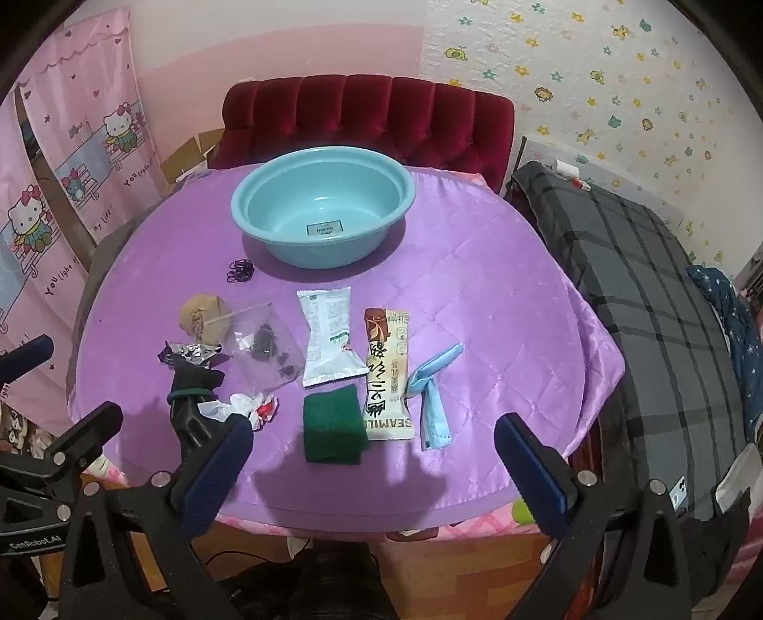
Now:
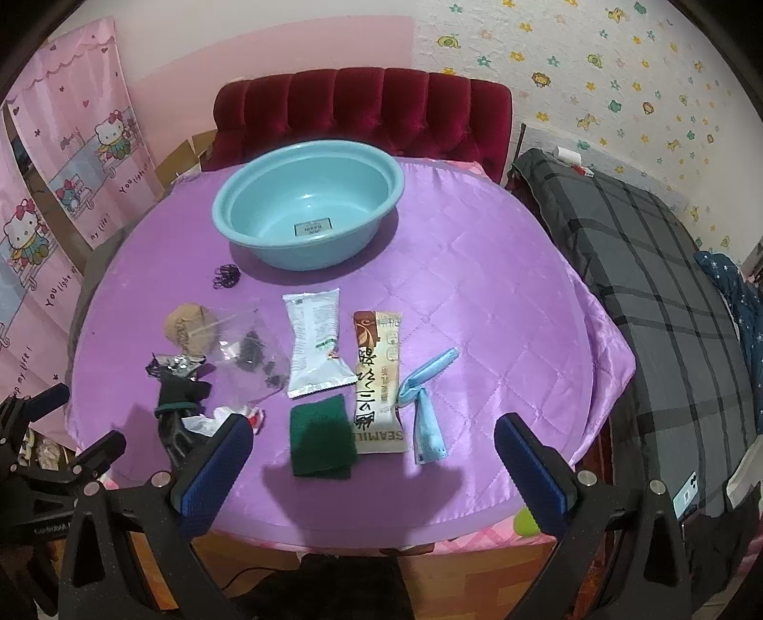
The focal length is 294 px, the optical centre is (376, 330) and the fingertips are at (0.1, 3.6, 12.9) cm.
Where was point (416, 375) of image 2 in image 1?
[423, 367]
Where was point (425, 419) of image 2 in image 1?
[433, 408]
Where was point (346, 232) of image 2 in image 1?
[360, 234]
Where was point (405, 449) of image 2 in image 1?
[412, 437]
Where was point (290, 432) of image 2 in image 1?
[304, 419]
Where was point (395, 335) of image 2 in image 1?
[404, 332]
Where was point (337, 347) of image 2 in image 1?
[350, 340]
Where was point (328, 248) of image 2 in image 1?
[341, 248]
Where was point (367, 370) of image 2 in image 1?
[378, 362]
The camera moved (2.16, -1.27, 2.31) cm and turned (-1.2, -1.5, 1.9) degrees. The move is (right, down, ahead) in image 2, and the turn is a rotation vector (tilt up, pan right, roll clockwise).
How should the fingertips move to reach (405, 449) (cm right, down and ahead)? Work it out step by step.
Same point in image 1: (412, 437)
Lens distortion: too large to triangulate
Depth ≈ 26.1 cm
Right of the camera ≈ 2.7 cm
Down from the camera ≈ 11.3 cm
Offset = (right, down, depth) − fingertips = (2.7, 11.3, 26.1) − (0.1, 3.6, 12.9) = (2.6, 7.7, 13.2) cm
Would the fingertips close on that exact spot? no
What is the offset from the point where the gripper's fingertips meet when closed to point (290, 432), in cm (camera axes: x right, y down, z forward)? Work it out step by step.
Same point in image 1: (304, 419)
Lens distortion: too large to triangulate
Depth ≈ 27.7 cm
Right of the camera ≈ -8.8 cm
Down from the camera ≈ 10.3 cm
Offset = (right, down, depth) − fingertips = (-8.8, 10.3, 27.7) − (0.1, 3.6, 12.9) = (-8.9, 6.7, 14.8) cm
Would the fingertips close on that exact spot? no
